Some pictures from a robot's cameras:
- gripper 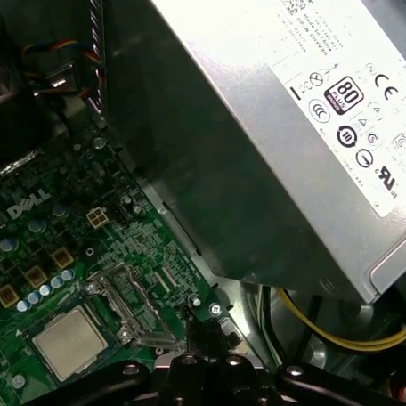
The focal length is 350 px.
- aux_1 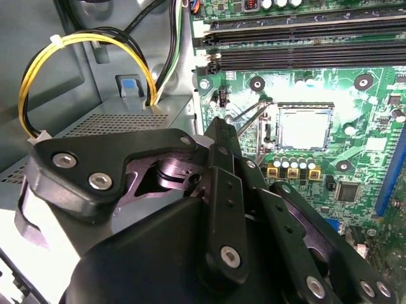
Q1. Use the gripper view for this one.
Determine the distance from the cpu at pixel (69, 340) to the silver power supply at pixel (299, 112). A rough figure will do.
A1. 180 millimetres.

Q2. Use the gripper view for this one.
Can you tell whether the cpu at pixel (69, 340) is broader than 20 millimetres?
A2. Yes.

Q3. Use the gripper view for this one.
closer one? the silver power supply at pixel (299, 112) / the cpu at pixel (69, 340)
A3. The silver power supply.

